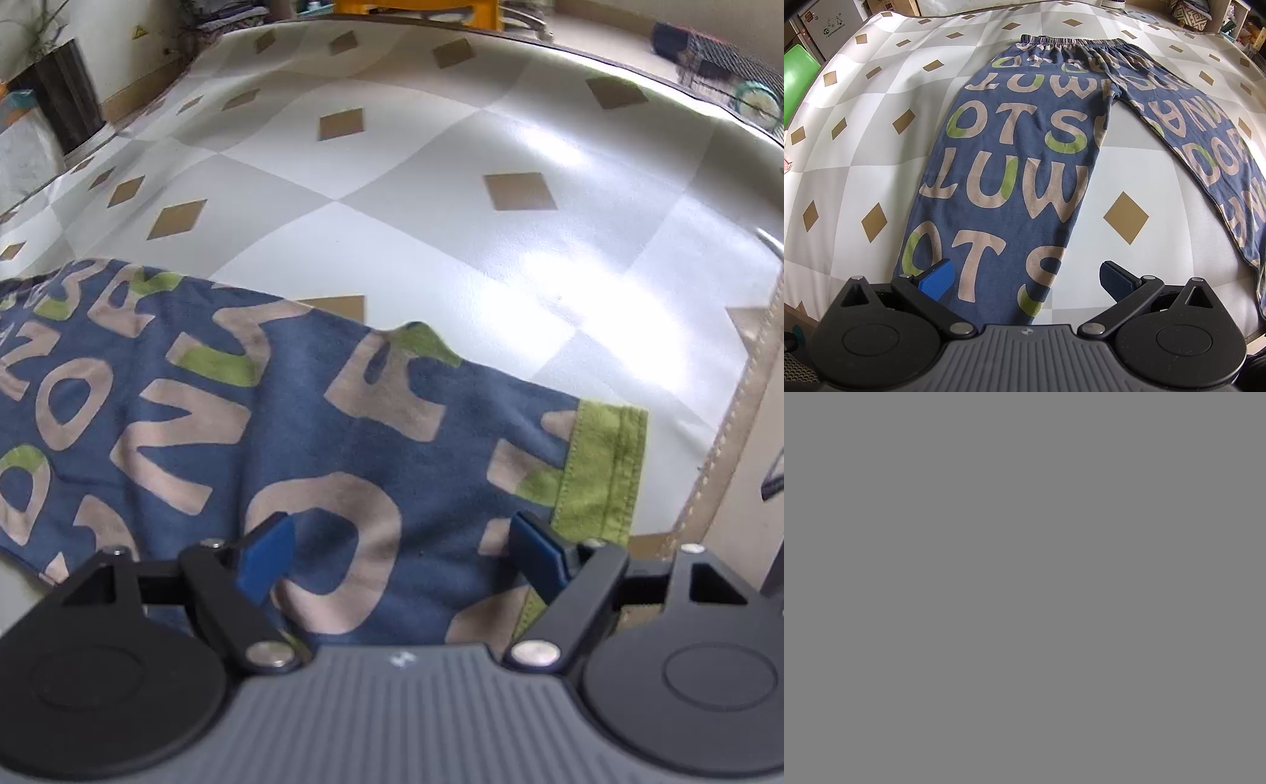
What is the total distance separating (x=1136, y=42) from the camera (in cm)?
43.5

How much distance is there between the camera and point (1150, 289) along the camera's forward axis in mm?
80

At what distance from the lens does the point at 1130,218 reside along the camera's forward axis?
0.231m

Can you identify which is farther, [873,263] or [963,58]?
[963,58]

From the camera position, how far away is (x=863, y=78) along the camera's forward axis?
380 millimetres

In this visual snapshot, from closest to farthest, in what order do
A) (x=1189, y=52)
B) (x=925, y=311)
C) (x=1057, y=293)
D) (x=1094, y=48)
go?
(x=925, y=311) < (x=1057, y=293) < (x=1094, y=48) < (x=1189, y=52)

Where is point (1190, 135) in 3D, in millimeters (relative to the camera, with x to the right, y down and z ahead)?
(251, -113, 264)

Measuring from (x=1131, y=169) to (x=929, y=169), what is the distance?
10.04 inches

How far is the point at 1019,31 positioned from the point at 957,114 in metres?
0.364

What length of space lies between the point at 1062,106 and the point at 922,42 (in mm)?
511

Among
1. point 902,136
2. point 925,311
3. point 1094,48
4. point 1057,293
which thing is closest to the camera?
point 925,311

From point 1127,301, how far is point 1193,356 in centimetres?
3.7

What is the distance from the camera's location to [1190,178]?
0.242 m

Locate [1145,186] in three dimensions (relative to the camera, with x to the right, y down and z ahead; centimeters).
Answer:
(14.3, -2.7, 24.3)

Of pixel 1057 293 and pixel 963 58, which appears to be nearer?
pixel 1057 293

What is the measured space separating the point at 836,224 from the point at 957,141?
245 mm

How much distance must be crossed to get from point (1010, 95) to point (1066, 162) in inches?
5.47

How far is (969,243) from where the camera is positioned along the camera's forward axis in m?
0.227

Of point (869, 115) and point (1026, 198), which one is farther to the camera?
point (869, 115)

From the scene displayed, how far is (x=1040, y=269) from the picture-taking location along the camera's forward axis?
21.7cm

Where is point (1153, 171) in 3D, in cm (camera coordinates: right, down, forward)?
(16.0, -4.8, 24.9)

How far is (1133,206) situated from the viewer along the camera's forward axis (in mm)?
235

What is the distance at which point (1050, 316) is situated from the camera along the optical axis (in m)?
0.200
